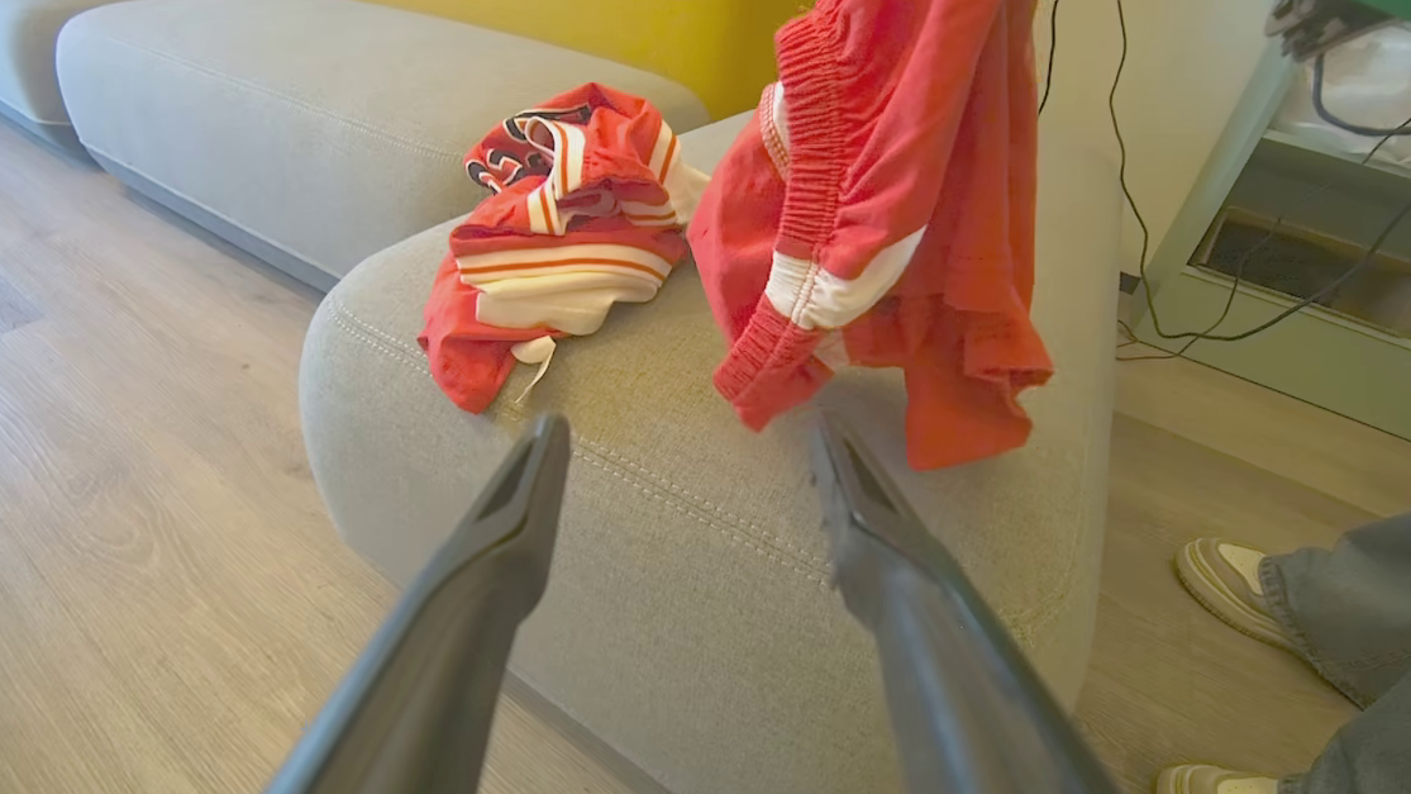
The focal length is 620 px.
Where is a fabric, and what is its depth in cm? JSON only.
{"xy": [225, 101], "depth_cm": 82.0}
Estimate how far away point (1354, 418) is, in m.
1.024
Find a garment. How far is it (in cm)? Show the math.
Location: (568, 245)
Opposite edges: (425, 310), (677, 143)
Apparent size = √((677 − 425)² + (310 − 143)²) = 302 px
True size ≈ 18.3 cm
Distance = focal length × true size ÷ apparent size = 620 × 18.3 ÷ 302 = 37.6 cm
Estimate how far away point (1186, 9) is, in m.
1.019
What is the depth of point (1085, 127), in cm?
117.3
